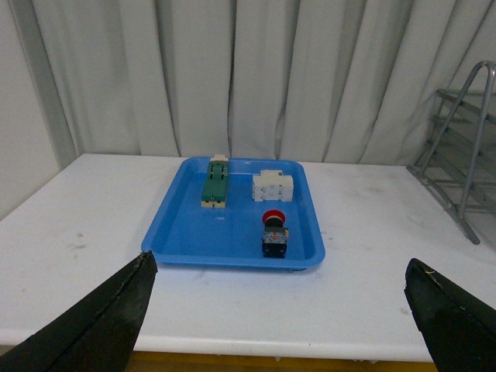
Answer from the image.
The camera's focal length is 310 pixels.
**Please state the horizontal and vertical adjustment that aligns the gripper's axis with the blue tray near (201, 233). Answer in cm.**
It's 8.5cm left and 25.1cm down in the gripper's frame.

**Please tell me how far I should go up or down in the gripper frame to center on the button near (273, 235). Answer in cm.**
The gripper's vertical error to the button near (273, 235), expressed in its own frame, is 22.3cm down.

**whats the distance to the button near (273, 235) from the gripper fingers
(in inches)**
It's 14.6in.

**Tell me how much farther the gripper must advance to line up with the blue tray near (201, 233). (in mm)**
Roughly 334mm ahead of the tips.

